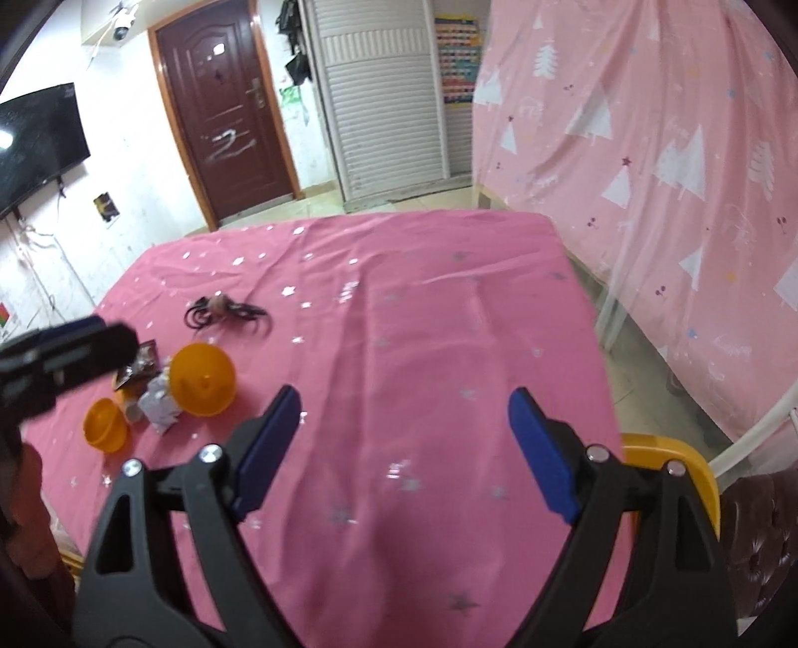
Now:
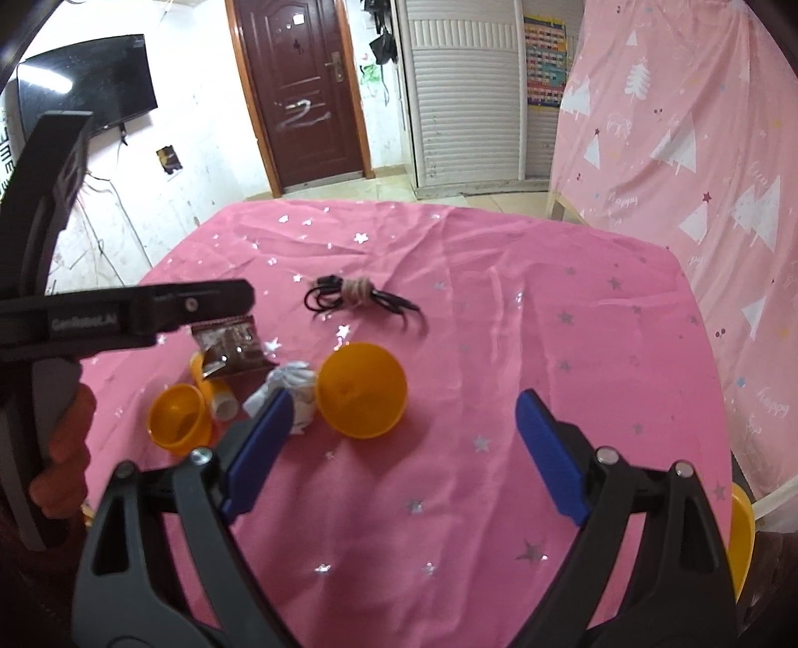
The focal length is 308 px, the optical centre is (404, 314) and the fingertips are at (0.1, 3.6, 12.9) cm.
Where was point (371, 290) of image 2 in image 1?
[228, 304]
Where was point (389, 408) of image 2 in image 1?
[224, 392]
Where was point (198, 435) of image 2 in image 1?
[113, 435]
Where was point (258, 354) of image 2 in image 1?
[153, 367]
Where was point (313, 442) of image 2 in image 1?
[185, 427]
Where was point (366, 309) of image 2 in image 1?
[230, 320]
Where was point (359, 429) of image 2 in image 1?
[202, 410]
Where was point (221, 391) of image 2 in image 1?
[129, 398]
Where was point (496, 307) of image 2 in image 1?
[331, 300]
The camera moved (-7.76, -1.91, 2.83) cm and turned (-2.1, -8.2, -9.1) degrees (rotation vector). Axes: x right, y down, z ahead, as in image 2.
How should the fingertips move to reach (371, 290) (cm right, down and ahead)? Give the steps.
In image 1: (228, 304)
Lens distortion: too large to triangulate
Depth by eye ~ 18.9 cm
Right of the camera = (x - centre x) * depth / focal length = (371 - 404) * 18.9 / 308 = -2.0 cm
Down from the camera = (y - centre y) * depth / focal length = (290 - 314) * 18.9 / 308 = -1.5 cm
Offset = (right, down, depth) - fingertips = (-2.0, -1.5, 18.9) - (0.1, 3.6, 12.9) = (-2.1, -5.1, 6.0) cm
Between the fingers? no
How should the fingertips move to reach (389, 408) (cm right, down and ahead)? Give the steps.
In image 1: (224, 392)
Lens distortion: too large to triangulate
Depth by eye ~ 13.6 cm
Right of the camera ~ -0.7 cm
Down from the camera ~ 4.3 cm
Offset = (right, down, depth) - fingertips = (-0.7, 4.3, 13.6) - (0.1, 3.6, 12.9) = (-0.8, 0.7, 0.7) cm
Between the fingers? yes
